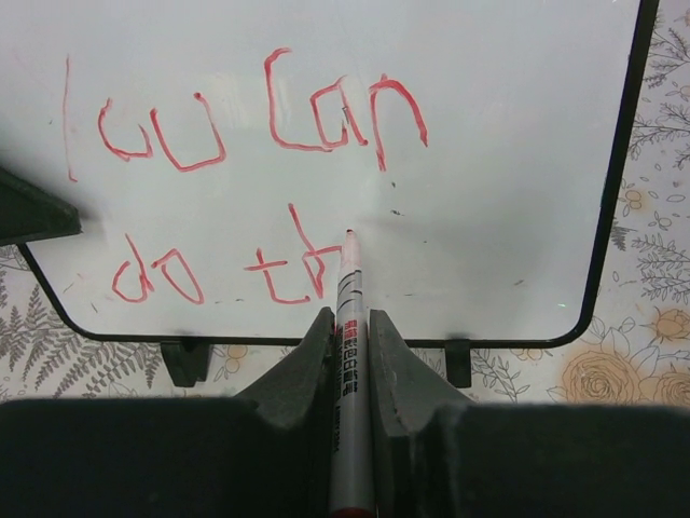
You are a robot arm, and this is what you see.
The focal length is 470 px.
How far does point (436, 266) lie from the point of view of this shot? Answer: About 21.9 centimeters
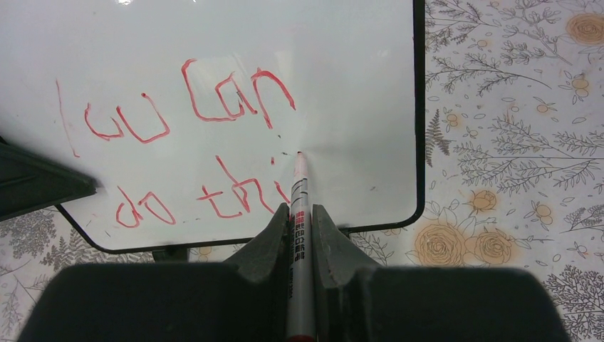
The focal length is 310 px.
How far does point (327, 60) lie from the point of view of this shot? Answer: About 17.2 centimeters
